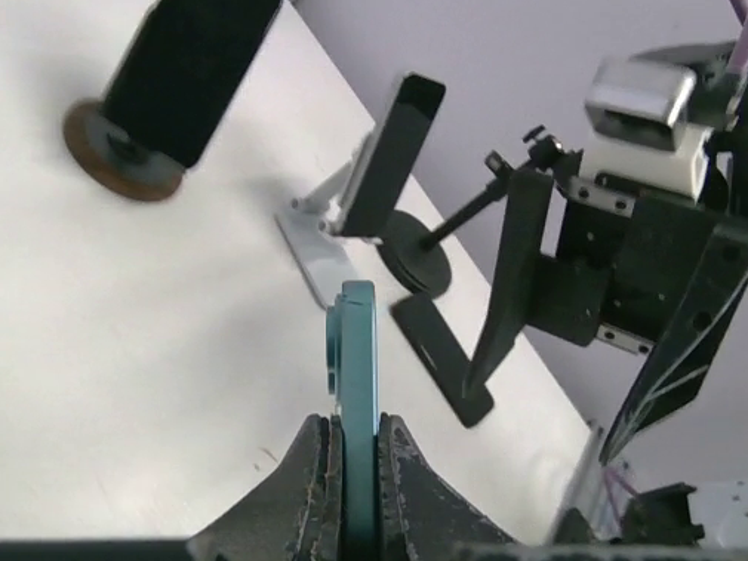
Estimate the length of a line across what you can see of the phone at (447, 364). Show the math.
Physical size ≈ 14.5 cm
Edge pixels: (406, 298), (482, 420)
Size in the image = √((482 − 406)² + (420 − 298)²) = 144 px
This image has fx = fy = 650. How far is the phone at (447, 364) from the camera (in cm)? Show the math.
Distance = focal length × physical size / size in the image = 650 × 14.5 / 144 = 65.5 cm
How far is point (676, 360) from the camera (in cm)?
30.3
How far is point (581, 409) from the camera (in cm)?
88.3
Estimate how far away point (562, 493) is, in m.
0.699
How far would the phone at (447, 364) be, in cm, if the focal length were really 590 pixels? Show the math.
Distance = focal length × physical size / size in the image = 590 × 14.5 / 144 = 59.4 cm
